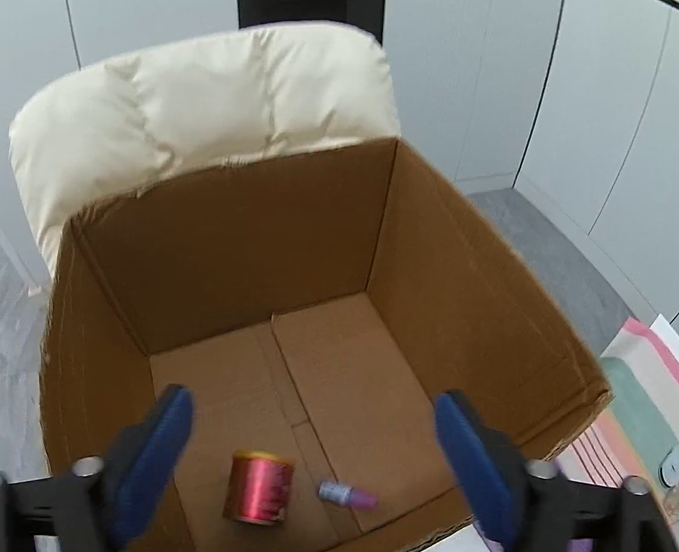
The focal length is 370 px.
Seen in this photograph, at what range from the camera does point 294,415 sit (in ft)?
1.177

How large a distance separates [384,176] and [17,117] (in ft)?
1.390

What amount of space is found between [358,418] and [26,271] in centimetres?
108.0

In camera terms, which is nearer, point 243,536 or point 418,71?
point 243,536

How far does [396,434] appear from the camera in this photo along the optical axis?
1.151ft

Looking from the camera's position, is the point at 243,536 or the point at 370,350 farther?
the point at 370,350

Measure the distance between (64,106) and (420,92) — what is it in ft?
3.144

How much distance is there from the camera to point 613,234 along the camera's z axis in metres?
1.063

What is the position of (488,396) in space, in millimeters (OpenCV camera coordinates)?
(128, 101, 287)

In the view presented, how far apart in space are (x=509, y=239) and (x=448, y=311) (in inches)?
42.37

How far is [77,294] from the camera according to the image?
0.711 ft

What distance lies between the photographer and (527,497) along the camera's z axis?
6.5 centimetres

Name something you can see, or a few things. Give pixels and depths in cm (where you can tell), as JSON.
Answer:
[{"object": "small purple bottle", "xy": [347, 493], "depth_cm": 29.4}, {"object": "striped pastel mat", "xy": [673, 395]}, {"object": "open cardboard box", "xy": [431, 250], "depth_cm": 32.4}, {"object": "cream padded chair", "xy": [201, 93], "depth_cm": 39.2}, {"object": "red thread spool", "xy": [260, 487]}]

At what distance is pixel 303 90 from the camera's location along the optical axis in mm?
436

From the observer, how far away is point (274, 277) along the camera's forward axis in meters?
0.380

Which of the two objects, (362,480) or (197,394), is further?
(197,394)

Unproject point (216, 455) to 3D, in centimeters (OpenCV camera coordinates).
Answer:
(-11.8, 17.4, 31.7)

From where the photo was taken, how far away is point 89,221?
235 mm
